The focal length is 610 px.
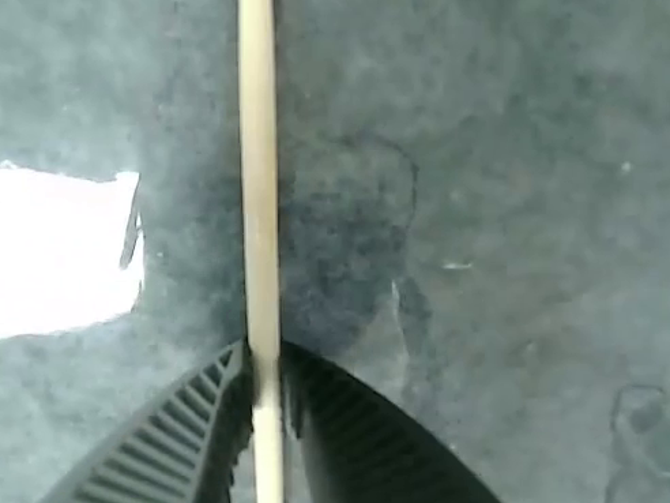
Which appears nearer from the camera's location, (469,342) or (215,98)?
(215,98)

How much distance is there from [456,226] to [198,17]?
0.05m

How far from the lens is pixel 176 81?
0.300ft

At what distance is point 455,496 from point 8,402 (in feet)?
0.28

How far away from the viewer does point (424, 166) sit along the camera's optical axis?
0.10 metres

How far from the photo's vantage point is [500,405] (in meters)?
0.12

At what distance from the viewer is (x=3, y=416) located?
0.12 m

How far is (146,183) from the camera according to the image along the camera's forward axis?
0.10 metres

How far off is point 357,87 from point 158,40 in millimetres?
30

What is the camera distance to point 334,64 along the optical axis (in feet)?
0.30

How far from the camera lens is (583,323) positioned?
0.380 feet

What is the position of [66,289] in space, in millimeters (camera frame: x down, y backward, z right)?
(7, -105, -47)

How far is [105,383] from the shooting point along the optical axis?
0.376 ft

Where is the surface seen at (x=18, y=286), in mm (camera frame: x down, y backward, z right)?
(6, -104, -55)

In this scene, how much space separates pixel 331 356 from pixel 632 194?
0.192 feet

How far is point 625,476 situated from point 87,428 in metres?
0.11

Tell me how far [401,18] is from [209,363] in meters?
0.07

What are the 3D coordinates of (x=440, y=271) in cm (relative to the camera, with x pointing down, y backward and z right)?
(0.4, -10.9, 1.9)

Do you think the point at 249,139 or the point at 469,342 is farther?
the point at 469,342

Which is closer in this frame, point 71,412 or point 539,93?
point 539,93

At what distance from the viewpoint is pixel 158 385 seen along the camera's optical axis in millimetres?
115
